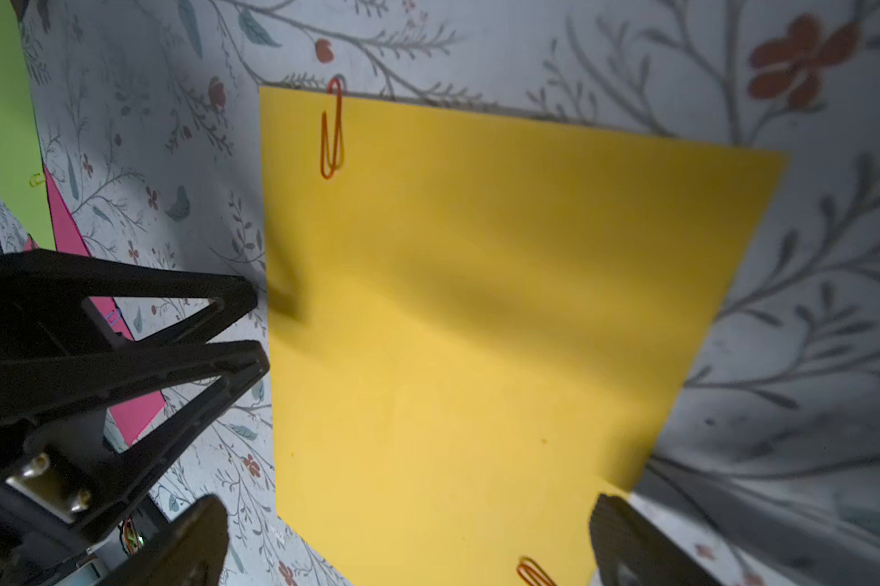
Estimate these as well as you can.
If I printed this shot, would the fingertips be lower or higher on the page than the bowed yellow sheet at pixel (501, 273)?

lower

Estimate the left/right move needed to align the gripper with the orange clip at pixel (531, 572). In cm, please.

right 3.8 centimeters

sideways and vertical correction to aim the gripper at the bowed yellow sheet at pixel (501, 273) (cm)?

right 2.3 centimeters / up 4.8 centimeters

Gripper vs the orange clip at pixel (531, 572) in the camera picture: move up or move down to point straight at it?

down

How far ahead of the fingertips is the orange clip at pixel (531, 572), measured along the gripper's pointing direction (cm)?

1.4 centimeters

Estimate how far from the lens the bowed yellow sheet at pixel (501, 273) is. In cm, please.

10.4 centimeters

